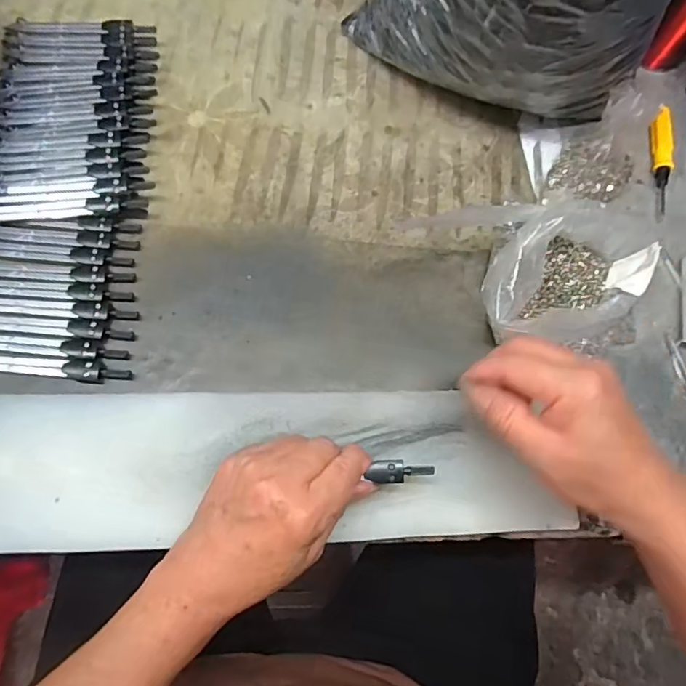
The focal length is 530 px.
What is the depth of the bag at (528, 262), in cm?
38.9
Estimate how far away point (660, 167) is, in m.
0.453
